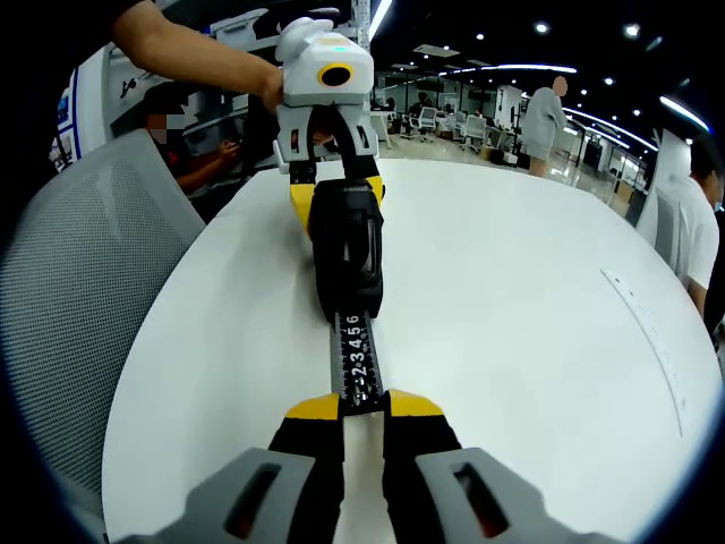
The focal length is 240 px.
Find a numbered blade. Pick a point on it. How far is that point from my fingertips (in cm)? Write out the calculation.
Where the fingertips would meet: pixel (373, 389), depth ≈ 12.5 cm
Numbered blade: pixel (356, 373), depth ≈ 12.8 cm
Ahead = object depth − fingertip depth = 12.8 − 12.5 = 0.3 cm
Right of the fingertips ≈ -1.0 cm
Down from the fingertips ≈ -0.9 cm
Distance = √(ahead² + right² + down²) = √(0.3² + (-1.0)² + (-0.9)²) = 1.4 cm
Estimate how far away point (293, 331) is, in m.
0.171
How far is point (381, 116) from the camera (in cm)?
342.9
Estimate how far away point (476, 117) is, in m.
3.566
